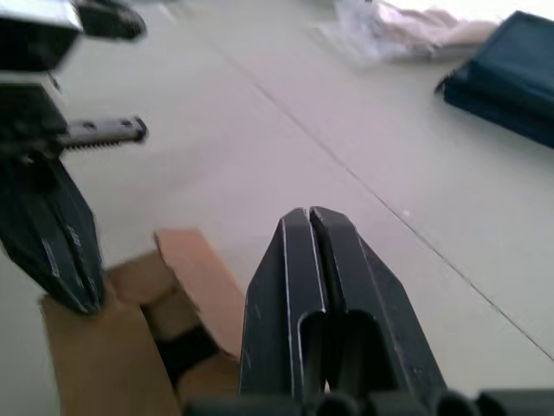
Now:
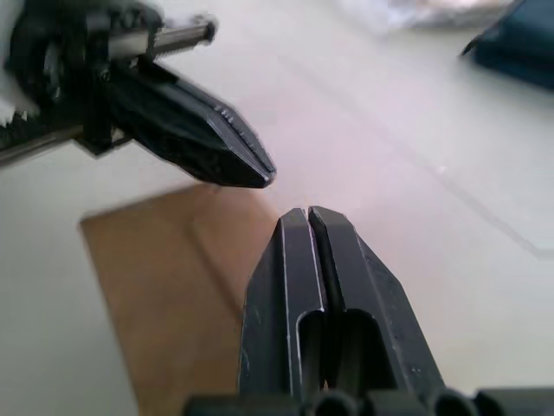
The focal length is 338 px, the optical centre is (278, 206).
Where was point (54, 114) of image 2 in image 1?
out of view
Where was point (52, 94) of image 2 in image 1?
out of view
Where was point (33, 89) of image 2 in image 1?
out of view
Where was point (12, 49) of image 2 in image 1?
out of view
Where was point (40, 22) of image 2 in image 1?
out of view
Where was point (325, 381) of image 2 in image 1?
on the gripper
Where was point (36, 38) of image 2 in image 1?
out of view
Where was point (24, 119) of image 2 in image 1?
out of view
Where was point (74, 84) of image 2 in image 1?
out of view
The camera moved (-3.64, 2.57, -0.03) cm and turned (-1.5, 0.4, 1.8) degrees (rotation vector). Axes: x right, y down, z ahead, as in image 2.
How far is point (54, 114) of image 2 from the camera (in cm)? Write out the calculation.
Match in image 1: out of view, so can't triangulate
Depth ≈ 12.6 cm
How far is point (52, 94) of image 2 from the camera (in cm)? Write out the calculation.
Match in image 1: out of view, so can't triangulate
Depth ≈ 12.7 cm
